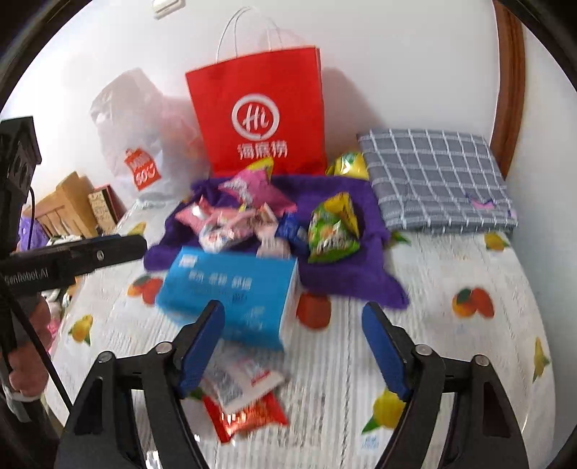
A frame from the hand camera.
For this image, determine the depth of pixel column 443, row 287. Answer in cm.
24.8 centimeters

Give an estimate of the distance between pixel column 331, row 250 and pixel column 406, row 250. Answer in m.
0.118 meters

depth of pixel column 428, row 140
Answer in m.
0.362 meters

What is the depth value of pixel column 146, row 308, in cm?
27.1 centimeters

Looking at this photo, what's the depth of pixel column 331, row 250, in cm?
28.8 centimeters

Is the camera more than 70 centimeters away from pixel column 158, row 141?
No

